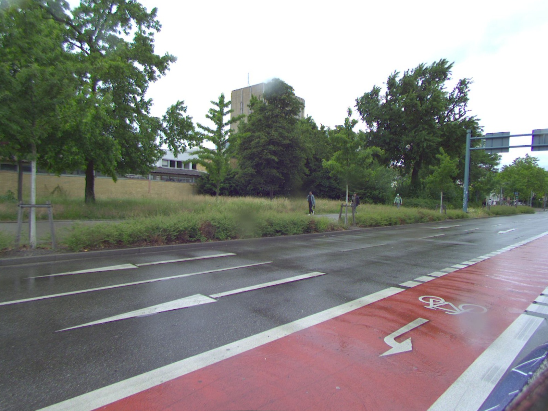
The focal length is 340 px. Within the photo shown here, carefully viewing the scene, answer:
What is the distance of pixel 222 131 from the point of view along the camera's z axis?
24468 millimetres

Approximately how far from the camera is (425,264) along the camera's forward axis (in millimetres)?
8401

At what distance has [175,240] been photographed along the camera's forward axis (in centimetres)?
1026

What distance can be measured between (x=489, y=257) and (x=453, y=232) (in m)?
8.23

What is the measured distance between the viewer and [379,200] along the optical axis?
133 ft

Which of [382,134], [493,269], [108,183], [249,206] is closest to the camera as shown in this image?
[493,269]

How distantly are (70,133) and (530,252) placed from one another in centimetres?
1613

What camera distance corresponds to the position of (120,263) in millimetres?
9250

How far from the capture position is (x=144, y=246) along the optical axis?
9.26 metres

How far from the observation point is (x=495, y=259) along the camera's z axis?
9.70m

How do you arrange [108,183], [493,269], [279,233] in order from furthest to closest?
[108,183]
[279,233]
[493,269]

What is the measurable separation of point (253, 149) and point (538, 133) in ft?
77.7

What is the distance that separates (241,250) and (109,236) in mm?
3636

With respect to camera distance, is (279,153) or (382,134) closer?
(279,153)

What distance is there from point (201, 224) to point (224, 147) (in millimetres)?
14496

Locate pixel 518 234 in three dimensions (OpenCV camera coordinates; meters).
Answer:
(11.55, 1.33, 17.02)

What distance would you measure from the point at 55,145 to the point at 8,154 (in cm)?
225

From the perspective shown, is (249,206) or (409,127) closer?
(249,206)

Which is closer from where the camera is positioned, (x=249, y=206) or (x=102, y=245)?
(x=102, y=245)

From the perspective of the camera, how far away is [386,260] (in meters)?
8.86

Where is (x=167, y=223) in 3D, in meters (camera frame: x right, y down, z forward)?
(-3.17, 0.52, 9.93)

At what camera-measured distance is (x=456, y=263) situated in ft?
29.0

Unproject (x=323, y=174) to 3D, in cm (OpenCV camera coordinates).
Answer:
(627, -385, 4387)
